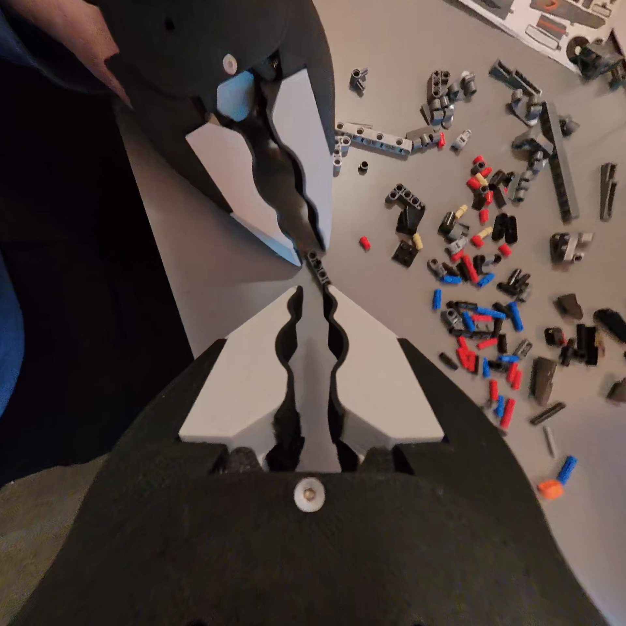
1. How far does pixel 578,119 lie from the point of view of this shot?
0.229 m
2. Not the pixel distance, the real one: how far is pixel 575,123 from pixel 285,458?
0.358 m
3. Straight-line distance, pixel 267,359 to pixel 619,454?
0.311 m
4. Say whether pixel 575,123 is located less than 0.1 m from the camera that shot this. (yes/no)
no
5. Looking at this photo, what's the depth of pixel 430,112?
0.216 m
